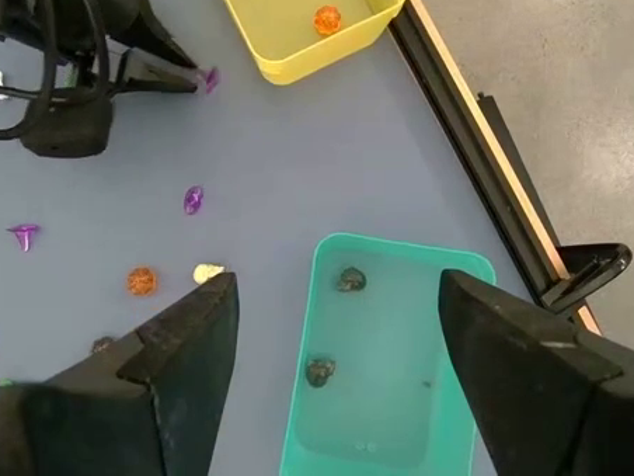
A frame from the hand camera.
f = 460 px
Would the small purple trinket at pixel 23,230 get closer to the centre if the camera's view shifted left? yes
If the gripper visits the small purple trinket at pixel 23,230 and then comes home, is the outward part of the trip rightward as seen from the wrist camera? no
